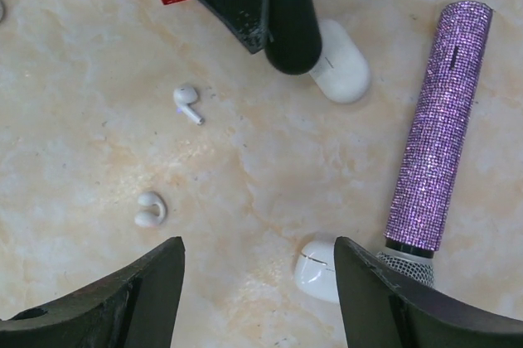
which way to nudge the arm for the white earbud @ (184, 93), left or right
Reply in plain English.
Relative to my fingers, the white earbud @ (184, 93) is on my left.
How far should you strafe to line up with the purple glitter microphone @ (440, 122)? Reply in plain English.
The horizontal offset in the image from the tool tip to the purple glitter microphone @ (440, 122) is 12.8 centimetres to the right.
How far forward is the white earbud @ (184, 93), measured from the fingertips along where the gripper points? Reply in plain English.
The approach-axis offset between the TCP and the white earbud @ (184, 93) is 15.4 centimetres.
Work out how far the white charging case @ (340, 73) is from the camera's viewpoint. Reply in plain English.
The picture puts the white charging case @ (340, 73) at a depth of 26.4 centimetres.
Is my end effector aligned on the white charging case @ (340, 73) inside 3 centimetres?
Nope.
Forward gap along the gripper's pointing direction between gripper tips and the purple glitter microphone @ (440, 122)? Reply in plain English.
Along where the gripper points, the separation between its tips and the purple glitter microphone @ (440, 122) is 12.6 centimetres.
